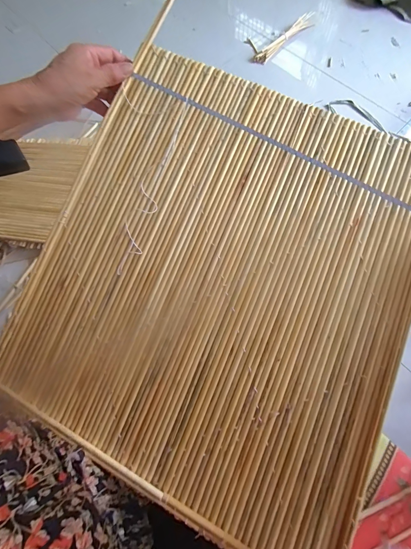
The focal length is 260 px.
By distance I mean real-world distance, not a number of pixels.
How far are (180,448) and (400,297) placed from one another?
0.295m

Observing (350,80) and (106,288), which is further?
(350,80)

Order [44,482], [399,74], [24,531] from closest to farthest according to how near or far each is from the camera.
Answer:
1. [24,531]
2. [44,482]
3. [399,74]

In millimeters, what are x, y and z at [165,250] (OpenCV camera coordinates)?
(-48, -37, 334)

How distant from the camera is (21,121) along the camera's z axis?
29.1 cm

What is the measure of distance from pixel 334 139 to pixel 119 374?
0.394 m

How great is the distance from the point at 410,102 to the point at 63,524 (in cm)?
141.1

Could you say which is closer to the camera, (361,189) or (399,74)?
(361,189)

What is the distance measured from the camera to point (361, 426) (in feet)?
0.931

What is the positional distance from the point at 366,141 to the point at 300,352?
27.7 cm

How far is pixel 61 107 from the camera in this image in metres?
0.296

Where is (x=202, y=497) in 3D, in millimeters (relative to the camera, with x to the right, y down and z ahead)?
(1, 223, 319)

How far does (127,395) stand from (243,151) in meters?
0.328

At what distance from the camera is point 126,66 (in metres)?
0.309

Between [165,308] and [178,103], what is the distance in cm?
26.9

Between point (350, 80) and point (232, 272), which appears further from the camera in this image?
point (350, 80)

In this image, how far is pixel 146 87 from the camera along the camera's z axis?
1.053 feet

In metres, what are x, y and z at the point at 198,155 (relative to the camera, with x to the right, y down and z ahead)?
(-0.008, -0.162, 0.322)

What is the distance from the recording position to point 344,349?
0.967 feet

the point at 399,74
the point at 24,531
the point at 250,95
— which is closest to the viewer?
the point at 24,531

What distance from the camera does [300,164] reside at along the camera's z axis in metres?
0.301

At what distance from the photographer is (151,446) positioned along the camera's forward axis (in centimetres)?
33.3

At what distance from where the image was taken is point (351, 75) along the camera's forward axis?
907 millimetres
